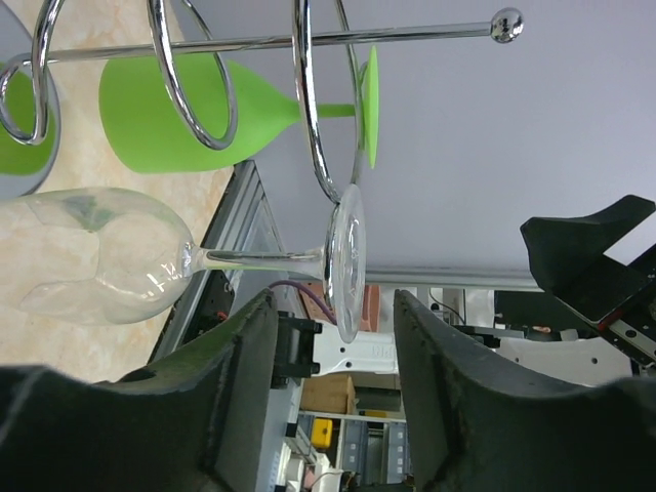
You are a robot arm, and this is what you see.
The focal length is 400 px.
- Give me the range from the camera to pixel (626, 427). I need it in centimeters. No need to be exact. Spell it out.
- Four centimetres.
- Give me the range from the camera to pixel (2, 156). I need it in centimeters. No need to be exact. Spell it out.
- Twenty-five centimetres.
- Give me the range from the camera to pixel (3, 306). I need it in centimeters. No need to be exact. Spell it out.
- Twenty-seven centimetres.
